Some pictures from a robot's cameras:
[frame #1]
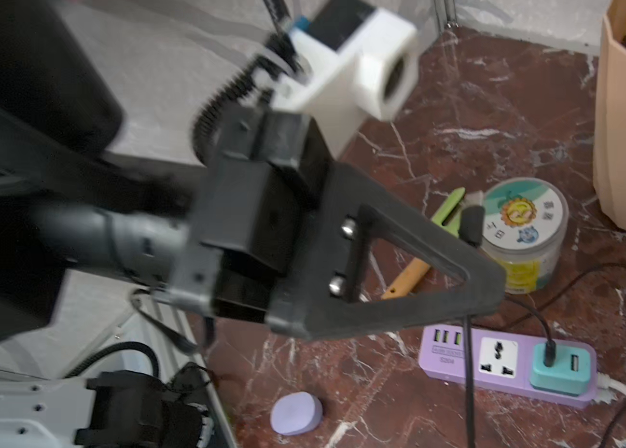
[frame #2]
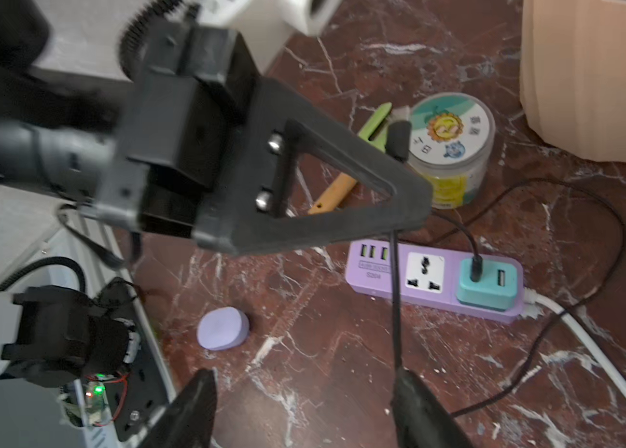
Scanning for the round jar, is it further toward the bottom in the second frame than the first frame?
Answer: no
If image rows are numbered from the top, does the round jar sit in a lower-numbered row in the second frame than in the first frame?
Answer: yes
